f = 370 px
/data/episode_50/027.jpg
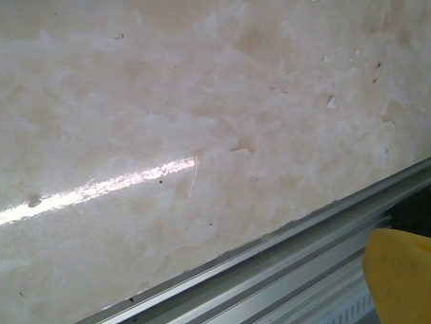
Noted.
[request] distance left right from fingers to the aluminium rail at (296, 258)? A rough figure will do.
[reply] Something like 11 centimeters to the right.
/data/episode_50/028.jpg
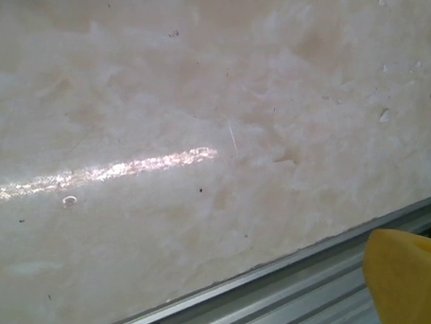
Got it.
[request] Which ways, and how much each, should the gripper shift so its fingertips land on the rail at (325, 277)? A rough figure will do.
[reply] Go 13 centimeters to the right, 21 centimeters down and 17 centimeters forward.
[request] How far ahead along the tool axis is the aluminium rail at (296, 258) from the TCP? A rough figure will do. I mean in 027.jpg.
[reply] About 19 centimeters.
